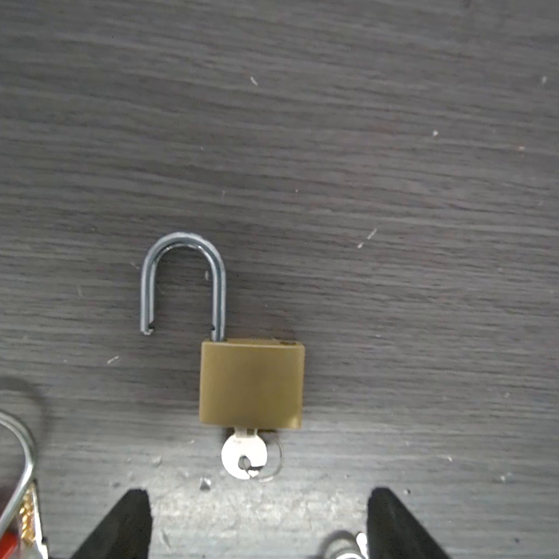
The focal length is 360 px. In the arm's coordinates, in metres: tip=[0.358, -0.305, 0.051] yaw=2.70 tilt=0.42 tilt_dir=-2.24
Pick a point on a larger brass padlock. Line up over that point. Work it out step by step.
Larger brass padlock: at (250, 384)
Going straight down, the gripper lands at: (242, 455)
Gap right in the image ~ 0.002 m
Gap up in the image ~ 0.025 m
Image right, in the arm's axes = (cos(yaw), sin(yaw)) = (cos(2.70), sin(2.70)) = (-0.904, 0.427)
Image up, in the arm's axes = (-sin(yaw), cos(yaw)) = (-0.427, -0.904)
Move = gap right * image right + gap up * image up = 0.002 * (-0.904, 0.427) + 0.025 * (-0.427, -0.904) = (-0.012, -0.022) m
Goal = tip + move = (0.358, -0.305) + (-0.012, -0.022) = (0.346, -0.327) m
Length of the move = sqrt((-0.012)**2 + (-0.022)**2) = 0.025 m
Lined up to begin with (within 0.02 m)? 0.025 >= 0.02, so no
